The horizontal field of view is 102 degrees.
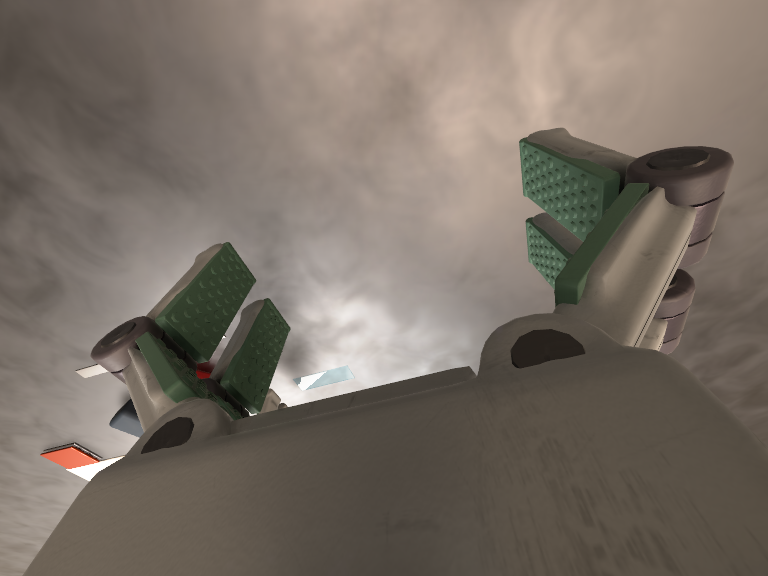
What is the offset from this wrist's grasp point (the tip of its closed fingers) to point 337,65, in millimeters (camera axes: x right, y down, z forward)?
(-31, -132, 77)

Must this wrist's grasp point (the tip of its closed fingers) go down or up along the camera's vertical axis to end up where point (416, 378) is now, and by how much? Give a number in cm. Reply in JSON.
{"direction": "down", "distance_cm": 2.9}

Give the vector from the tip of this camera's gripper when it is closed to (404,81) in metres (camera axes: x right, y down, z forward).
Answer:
(0.014, -0.125, 0.083)

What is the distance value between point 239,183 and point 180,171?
4.4cm

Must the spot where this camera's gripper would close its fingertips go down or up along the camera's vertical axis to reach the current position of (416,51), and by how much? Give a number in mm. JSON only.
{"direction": "up", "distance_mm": 138}

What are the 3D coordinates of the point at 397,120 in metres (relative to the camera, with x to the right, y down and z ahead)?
(0.010, -0.121, 0.225)

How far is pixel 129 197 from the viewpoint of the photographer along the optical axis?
254 millimetres

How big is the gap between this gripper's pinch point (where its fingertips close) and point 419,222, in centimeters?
15.3

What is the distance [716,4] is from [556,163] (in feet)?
0.78

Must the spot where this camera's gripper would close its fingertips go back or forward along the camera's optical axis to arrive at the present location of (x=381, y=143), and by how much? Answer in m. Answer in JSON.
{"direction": "forward", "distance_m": 0.106}

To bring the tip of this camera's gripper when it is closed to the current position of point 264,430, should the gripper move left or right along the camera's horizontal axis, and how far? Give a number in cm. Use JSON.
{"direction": "left", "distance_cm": 1.6}

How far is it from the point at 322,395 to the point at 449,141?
33.5 cm

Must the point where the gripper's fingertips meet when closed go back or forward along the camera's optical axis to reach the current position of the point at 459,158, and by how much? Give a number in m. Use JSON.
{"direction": "forward", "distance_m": 0.113}

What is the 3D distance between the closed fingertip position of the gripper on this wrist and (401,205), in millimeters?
145

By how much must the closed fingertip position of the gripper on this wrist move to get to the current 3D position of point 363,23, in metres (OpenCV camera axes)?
(-0.013, -0.149, 0.065)

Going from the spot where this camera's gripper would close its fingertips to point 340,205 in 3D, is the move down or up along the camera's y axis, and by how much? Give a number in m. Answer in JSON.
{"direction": "up", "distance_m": 0.054}

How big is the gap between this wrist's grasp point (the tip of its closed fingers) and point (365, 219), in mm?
148

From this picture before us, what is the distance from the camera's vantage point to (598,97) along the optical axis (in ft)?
0.72

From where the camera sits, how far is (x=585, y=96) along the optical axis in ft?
0.72

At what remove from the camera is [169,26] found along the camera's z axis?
19.2cm
